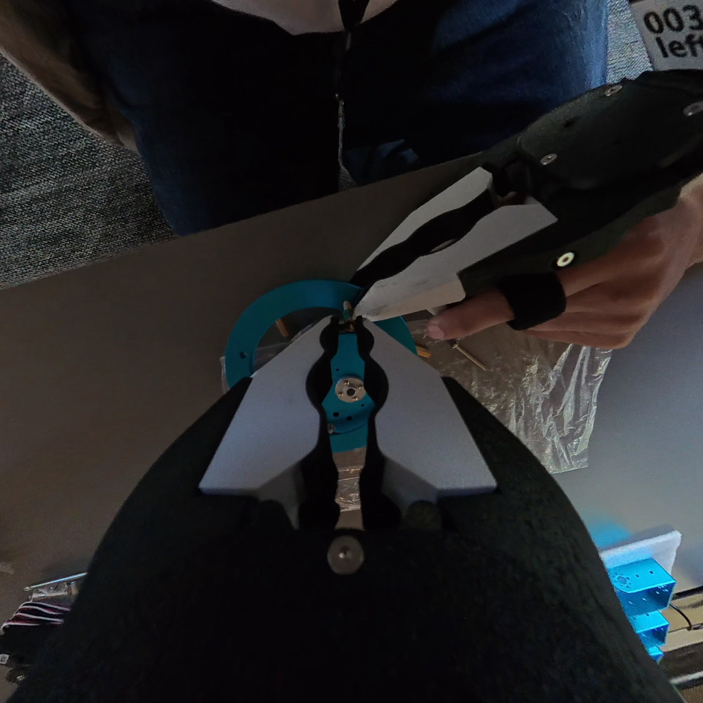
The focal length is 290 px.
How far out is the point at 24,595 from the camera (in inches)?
10.63

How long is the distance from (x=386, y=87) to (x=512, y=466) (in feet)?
1.264

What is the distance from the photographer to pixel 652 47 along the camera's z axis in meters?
0.116

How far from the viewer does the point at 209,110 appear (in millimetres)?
269

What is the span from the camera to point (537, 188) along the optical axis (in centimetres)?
13.0

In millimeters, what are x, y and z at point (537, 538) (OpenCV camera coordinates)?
(35, 35, 55)

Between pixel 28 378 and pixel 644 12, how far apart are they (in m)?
0.360

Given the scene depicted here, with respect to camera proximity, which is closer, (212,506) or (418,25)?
(212,506)

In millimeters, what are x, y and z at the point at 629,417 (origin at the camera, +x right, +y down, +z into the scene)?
(249, 59, 264)

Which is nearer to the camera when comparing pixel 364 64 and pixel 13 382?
pixel 13 382

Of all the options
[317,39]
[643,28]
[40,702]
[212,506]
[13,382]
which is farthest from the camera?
[317,39]

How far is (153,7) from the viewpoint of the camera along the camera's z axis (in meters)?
0.240

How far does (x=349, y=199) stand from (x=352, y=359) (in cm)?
9.6

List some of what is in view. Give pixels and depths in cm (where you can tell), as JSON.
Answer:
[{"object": "clear plastic bag", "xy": [532, 388]}, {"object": "long screw", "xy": [468, 355], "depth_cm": 22.0}]

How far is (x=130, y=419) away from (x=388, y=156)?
1.963 feet

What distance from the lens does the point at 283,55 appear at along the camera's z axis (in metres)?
0.259

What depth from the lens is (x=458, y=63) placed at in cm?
28.1

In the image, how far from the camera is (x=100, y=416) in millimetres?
211
